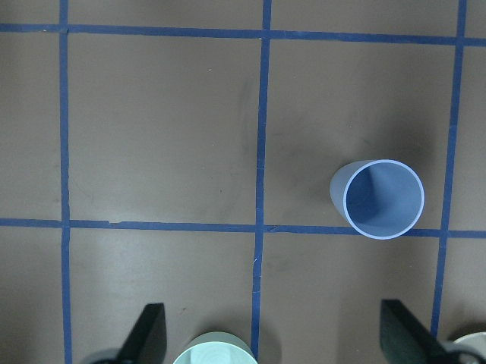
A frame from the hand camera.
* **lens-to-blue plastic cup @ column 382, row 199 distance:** 41.4 cm
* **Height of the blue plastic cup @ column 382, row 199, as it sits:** 10.4 cm
